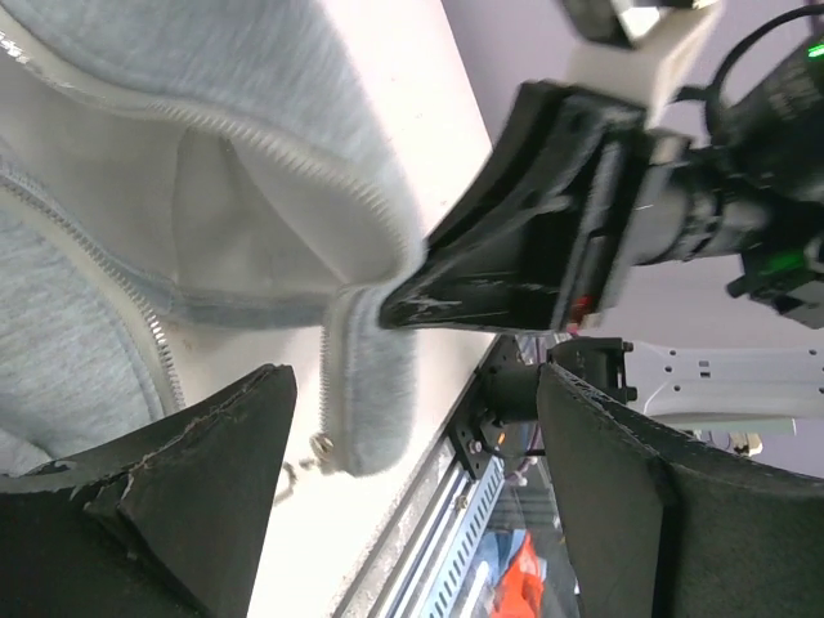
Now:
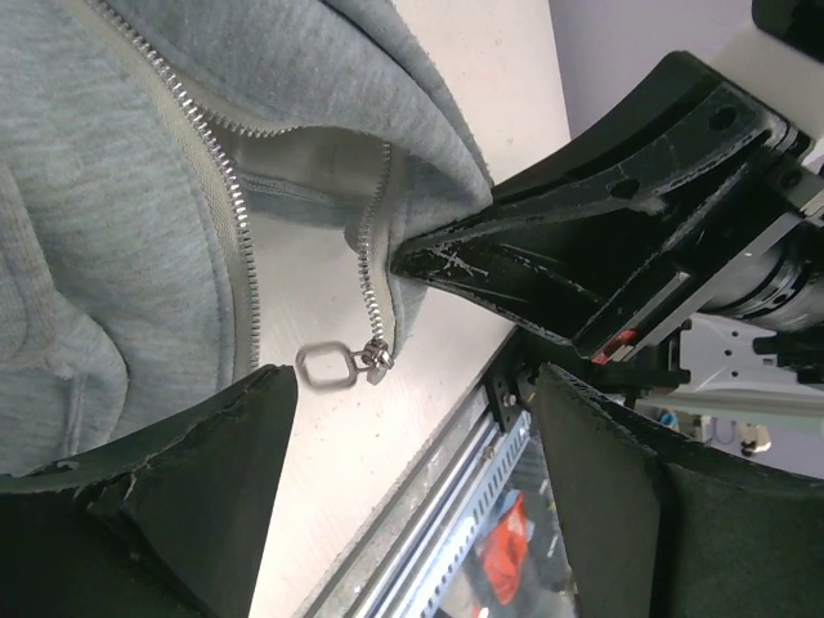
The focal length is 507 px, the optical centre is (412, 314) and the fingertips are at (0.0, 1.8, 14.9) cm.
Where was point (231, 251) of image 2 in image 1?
[153, 366]
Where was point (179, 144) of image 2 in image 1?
[94, 285]
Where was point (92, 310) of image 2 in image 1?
[32, 438]
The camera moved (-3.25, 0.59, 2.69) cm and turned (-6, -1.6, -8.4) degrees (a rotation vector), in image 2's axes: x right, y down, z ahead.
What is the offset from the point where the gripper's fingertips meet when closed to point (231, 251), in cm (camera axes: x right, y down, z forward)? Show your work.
Same point in image 1: (153, 366)
Lens distortion: small
Without the rotation = (153, 366) rotated by (6, 1.6, 8.4) degrees = (170, 276)
Shift in x = 170 - 231 = -61 px
Pixels from centre = 170 - 412 = -242 px
Depth = (focal length · move right - pixels from centre · move ahead) / shift = (507 · (-3.25) - (-242) · 2.69) / (-61) = (-1647.75 - (-650.98)) / (-61) = -996.77 / (-61) = 16.3 cm
Right of the camera = (x - centre x) · depth / focal length = (231 - 412) · 16.3 / 507 = -5.8 cm
Down from the camera = (y - centre y) · depth / focal length = (251 - 314) · 16.3 / 507 = -2.0 cm
Offset = (right, down, depth) - fingertips = (-5.8, -2.0, 16.3) - (0.0, 1.8, 14.9) = (-5.8, -3.8, 1.4) cm
Between the fingers? no
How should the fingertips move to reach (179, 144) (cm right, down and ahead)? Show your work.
Same point in image 1: (94, 285)
Lens distortion: small
Without the rotation = (94, 285) rotated by (6, 1.6, 8.4) degrees = (120, 187)
Shift in x = 120 - 179 = -59 px
Pixels from centre = 120 - 412 = -292 px
Depth = (focal length · move right - pixels from centre · move ahead) / shift = (507 · (-3.25) - (-292) · 2.69) / (-59) = (-1647.75 - (-785.48)) / (-59) = -862.27 / (-59) = 14.6 cm
Right of the camera = (x - centre x) · depth / focal length = (179 - 412) · 14.6 / 507 = -6.7 cm
Down from the camera = (y - centre y) · depth / focal length = (144 - 314) · 14.6 / 507 = -4.9 cm
Offset = (right, down, depth) - fingertips = (-6.7, -4.9, 14.6) - (0.0, 1.8, 14.9) = (-6.7, -6.7, -0.3) cm
Between the fingers? no
